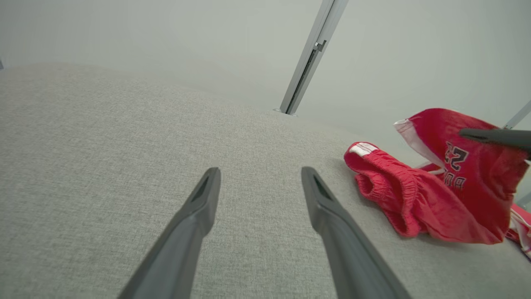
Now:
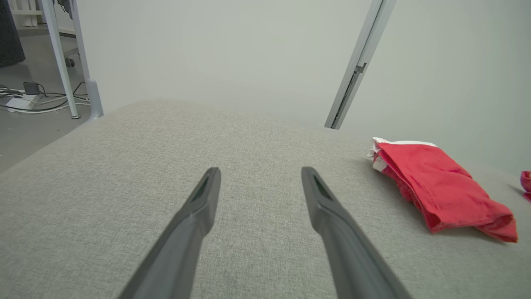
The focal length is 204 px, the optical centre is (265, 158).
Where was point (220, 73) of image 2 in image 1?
[155, 35]
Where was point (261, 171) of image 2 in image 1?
[163, 174]
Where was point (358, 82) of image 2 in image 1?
[316, 62]
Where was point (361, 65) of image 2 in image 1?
[320, 43]
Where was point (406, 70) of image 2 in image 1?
[366, 54]
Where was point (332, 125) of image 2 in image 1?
[287, 109]
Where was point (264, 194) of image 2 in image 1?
[156, 212]
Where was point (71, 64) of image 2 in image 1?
out of view
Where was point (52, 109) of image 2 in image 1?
out of view
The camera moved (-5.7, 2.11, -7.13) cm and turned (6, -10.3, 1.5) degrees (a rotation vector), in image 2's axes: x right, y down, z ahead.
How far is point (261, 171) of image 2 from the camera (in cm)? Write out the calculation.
Same point in image 1: (163, 174)
Lens distortion: small
Corrected for the turn = (163, 174) rotated by (-6, 10.3, -1.5) degrees = (205, 196)
Disparity in x = 205 - 261 = -56 px
Pixels from centre = 205 - 265 = -60 px
Depth = (focal length * move right - pixels from centre * move ahead) / disparity = (204 * (-5.7) - (-60) * (-7.13)) / (-56) = (-1162.8 - 427.8) / (-56) = -1590.6 / (-56) = 28.4 cm
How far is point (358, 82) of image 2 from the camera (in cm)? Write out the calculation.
Same point in image 1: (316, 62)
Lens distortion: small
Corrected for the turn = (316, 62) rotated by (-6, 10.3, -1.5) degrees = (352, 80)
Disparity in x = 352 - 358 = -6 px, too small to triangulate
Depth by eye ≈ 74.9 cm
